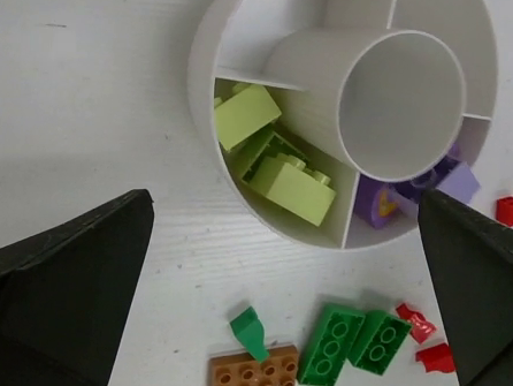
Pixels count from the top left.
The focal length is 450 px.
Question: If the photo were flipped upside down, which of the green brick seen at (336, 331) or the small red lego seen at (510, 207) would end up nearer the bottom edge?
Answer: the small red lego

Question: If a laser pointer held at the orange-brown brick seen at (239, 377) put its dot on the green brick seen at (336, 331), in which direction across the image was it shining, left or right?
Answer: right

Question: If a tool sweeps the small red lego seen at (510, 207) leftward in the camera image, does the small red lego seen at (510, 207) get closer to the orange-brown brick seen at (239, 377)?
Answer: yes

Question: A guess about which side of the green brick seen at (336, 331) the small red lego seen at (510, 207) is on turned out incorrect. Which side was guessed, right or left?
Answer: left

